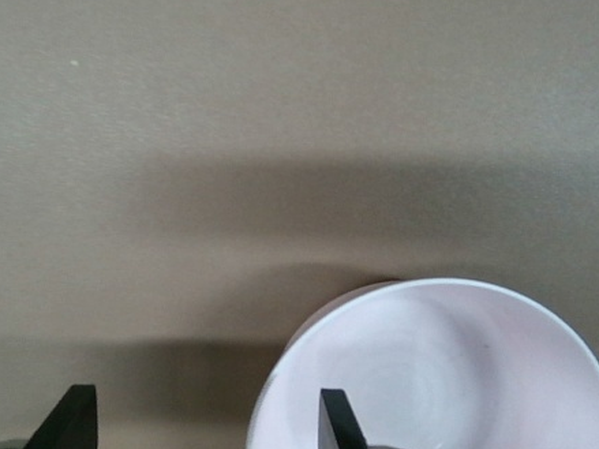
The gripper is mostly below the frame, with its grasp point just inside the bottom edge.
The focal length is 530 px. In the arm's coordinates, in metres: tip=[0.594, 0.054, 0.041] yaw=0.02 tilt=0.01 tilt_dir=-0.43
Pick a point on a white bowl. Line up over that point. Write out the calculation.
White bowl: pixel (461, 374)
Going straight down, the gripper lands at: (213, 381)
Gap right in the picture ≈ 0.095 m
Gap up in the picture ≈ 0.002 m
Picture right, in the arm's axes = (cos(yaw), sin(yaw)) = (cos(0.02), sin(0.02)) = (1.000, 0.020)
Picture up, in the arm's axes = (-sin(yaw), cos(yaw)) = (-0.020, 1.000)
Move = gap right × picture right + gap up × picture up = 0.095 × (1.000, 0.020) + 0.002 × (-0.020, 1.000) = (0.095, 0.004) m
Target = tip + move = (0.594, 0.054) + (0.095, 0.004) = (0.689, 0.058) m
Length of the move = √(0.095² + 0.004²) = 0.095 m
Lined up before the move (within 0.02 m)? 0.095 ≥ 0.02, so no
